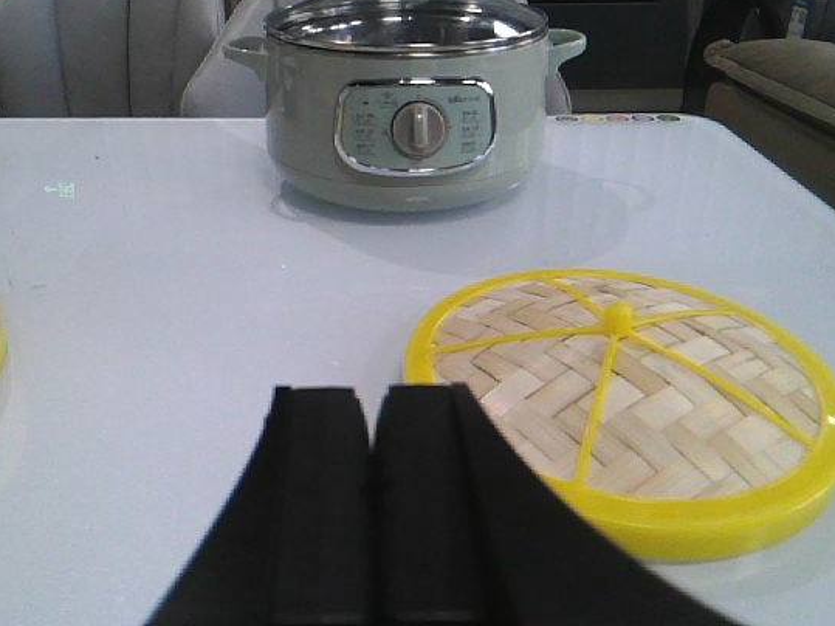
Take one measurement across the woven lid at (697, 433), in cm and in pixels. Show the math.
Real size ≈ 21.1 cm
Edges: (498, 279), (808, 519)
Size in the image = √((808 − 498)² + (519 − 279)²) = 392 px
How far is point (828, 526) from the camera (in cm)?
33.3
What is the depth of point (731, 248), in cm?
57.4
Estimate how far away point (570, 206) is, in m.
0.644
